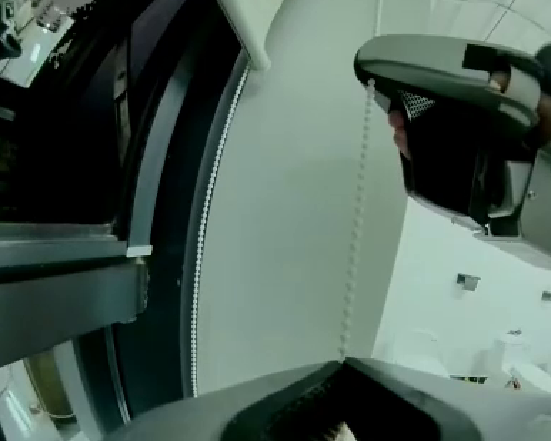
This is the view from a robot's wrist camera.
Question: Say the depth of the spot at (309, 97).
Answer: Its depth is about 9.9 inches.

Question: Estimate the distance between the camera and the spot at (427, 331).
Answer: Its depth is about 52.0 inches.

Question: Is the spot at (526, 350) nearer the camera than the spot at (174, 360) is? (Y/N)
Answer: N.

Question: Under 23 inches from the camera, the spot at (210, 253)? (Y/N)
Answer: Y.

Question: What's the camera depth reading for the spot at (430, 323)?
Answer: About 52.1 inches from the camera.

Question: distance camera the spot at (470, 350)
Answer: Around 45.4 inches.

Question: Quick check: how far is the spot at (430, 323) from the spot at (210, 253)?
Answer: Straight line: 73.8 inches.

